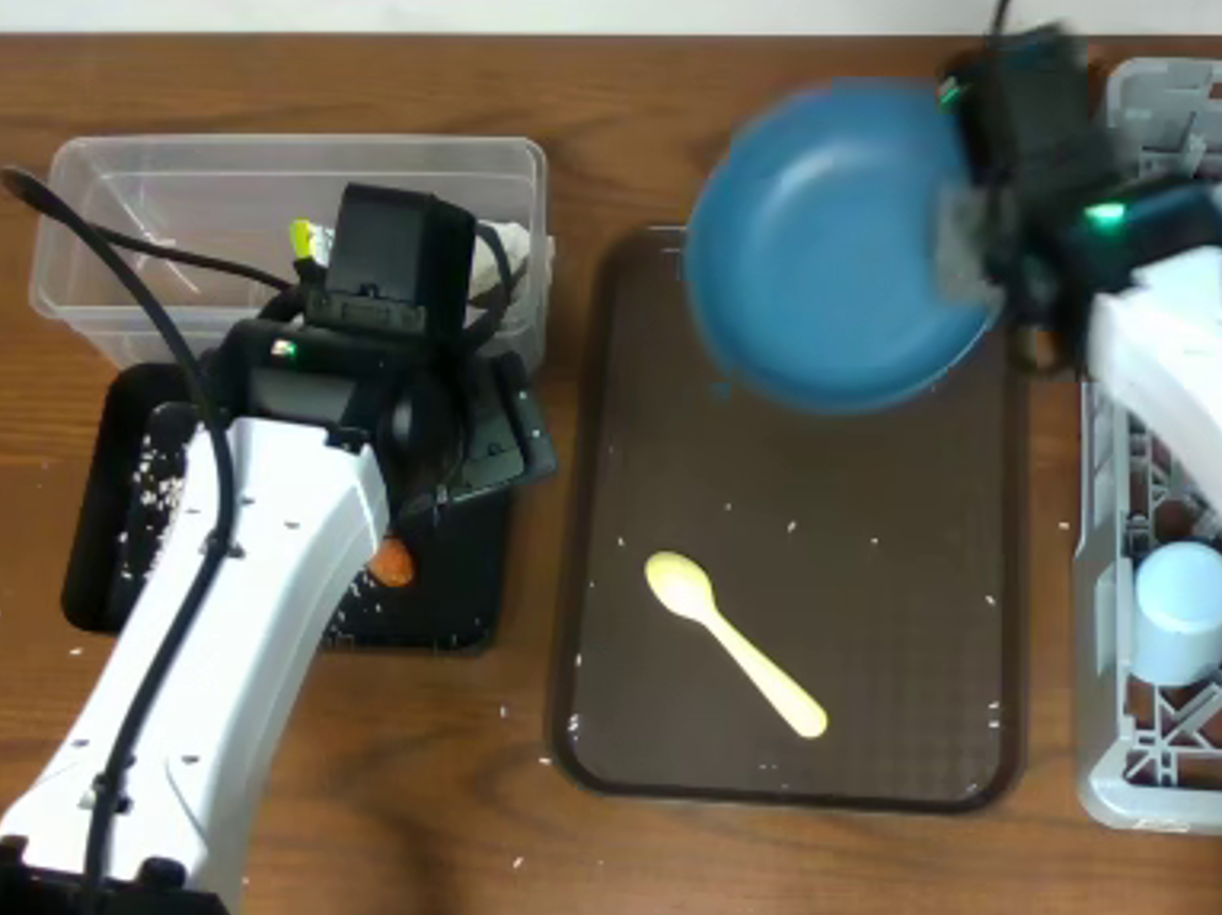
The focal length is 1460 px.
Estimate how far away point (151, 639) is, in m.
0.470
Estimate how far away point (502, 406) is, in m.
0.727
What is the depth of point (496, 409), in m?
0.727
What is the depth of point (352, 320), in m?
0.603
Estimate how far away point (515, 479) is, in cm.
72.7
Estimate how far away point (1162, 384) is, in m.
0.555
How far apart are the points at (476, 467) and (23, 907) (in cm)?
33.0
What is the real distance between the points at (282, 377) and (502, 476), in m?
0.197
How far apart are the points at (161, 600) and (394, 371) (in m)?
0.123
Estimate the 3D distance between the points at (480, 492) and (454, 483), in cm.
1.3
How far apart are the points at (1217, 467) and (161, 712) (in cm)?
37.6
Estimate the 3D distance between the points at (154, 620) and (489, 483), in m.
0.266
